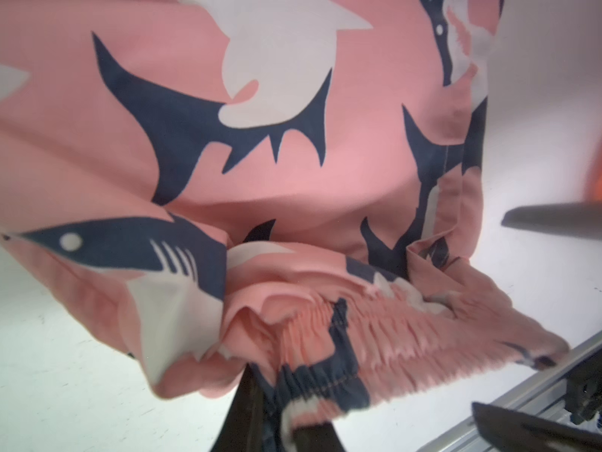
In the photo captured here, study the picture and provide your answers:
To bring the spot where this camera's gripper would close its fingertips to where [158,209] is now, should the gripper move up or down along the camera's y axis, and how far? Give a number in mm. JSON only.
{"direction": "up", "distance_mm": 56}

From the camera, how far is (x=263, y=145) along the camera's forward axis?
0.13m

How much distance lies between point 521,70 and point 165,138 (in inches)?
9.10

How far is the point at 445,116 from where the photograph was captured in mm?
163

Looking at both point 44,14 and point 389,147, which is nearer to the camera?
point 44,14

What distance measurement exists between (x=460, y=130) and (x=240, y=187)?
144 mm

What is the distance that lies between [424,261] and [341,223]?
59 mm

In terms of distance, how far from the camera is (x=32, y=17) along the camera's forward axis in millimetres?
88

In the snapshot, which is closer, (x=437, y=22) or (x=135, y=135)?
(x=135, y=135)

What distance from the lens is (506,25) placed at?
169 mm

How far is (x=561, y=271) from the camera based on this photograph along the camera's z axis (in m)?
0.26

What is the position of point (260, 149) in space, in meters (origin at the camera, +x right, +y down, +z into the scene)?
(-0.021, -0.037, 0.128)

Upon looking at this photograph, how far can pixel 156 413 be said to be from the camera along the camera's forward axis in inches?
5.66

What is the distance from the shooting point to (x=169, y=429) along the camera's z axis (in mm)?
148

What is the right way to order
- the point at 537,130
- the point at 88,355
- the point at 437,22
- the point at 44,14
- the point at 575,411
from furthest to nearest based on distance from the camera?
the point at 575,411 → the point at 537,130 → the point at 437,22 → the point at 88,355 → the point at 44,14

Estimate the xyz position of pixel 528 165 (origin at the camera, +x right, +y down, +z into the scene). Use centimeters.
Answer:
(17.2, -4.3, 20.6)

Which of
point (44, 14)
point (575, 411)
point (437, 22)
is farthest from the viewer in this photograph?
point (575, 411)

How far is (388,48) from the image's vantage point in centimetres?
13.9

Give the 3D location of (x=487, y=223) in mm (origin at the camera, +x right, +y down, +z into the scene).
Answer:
(141, -2, 205)

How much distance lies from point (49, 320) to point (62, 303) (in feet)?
0.04

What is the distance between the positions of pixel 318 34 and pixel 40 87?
123 millimetres

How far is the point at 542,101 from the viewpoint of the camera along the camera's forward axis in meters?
0.20

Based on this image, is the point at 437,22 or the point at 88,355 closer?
the point at 88,355

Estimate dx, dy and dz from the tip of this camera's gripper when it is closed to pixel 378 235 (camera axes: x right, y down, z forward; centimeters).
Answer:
(5.5, -4.4, 6.8)

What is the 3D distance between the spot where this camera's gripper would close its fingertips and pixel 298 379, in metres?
0.02

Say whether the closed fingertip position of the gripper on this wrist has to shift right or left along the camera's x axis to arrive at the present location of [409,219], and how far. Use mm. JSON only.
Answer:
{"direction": "right", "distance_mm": 76}

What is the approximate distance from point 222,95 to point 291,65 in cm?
3.8
